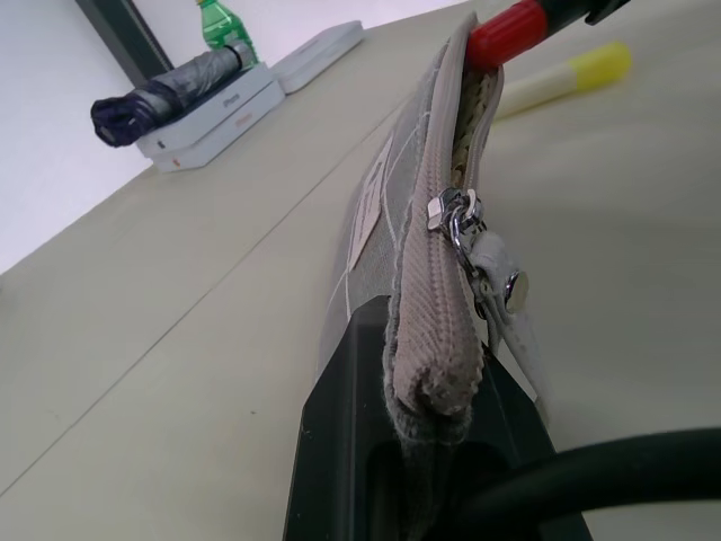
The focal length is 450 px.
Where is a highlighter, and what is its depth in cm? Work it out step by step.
Pixel: (560, 79)
Edges: (555, 67), (567, 96)
Apparent size = √((567 − 555)² + (96 − 67)²) = 31 px
True size ≈ 2.1 cm
Depth = focal length × true size ÷ apparent size = 450 × 2.1 ÷ 31 = 30.5 cm
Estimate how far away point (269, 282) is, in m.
0.268
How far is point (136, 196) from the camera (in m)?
0.537
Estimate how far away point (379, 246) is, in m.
0.123
